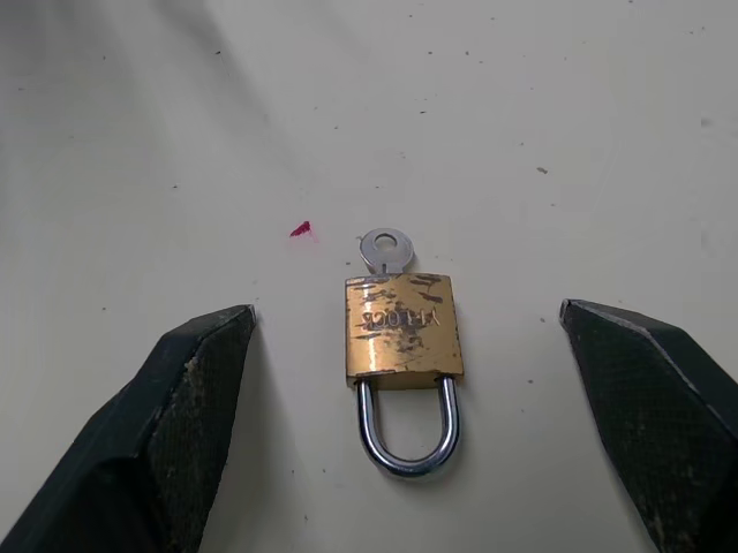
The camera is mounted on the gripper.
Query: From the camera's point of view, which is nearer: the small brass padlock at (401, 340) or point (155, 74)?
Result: small brass padlock at (401, 340)
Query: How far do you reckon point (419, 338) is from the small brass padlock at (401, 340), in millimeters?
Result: 4
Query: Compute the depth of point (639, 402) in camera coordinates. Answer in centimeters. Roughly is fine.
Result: 7
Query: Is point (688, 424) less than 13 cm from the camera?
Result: yes
